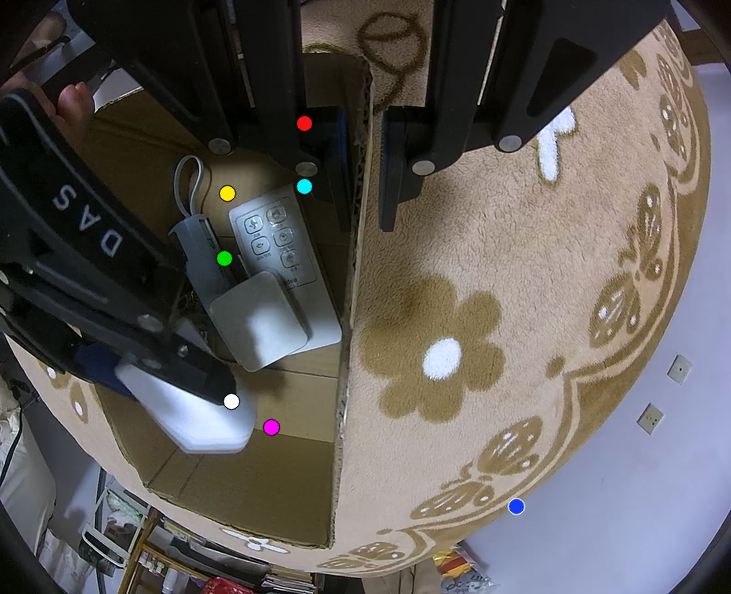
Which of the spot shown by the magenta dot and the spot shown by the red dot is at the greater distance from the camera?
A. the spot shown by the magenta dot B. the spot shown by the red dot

A.

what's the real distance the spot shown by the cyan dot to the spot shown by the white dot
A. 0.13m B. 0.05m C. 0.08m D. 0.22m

A.

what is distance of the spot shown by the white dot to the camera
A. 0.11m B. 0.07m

A.

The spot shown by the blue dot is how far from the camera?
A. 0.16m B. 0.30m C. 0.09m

B.

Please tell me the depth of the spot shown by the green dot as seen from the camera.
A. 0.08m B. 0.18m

B.

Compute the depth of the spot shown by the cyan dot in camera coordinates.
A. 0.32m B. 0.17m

B.

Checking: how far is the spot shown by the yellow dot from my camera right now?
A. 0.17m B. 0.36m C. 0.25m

A.

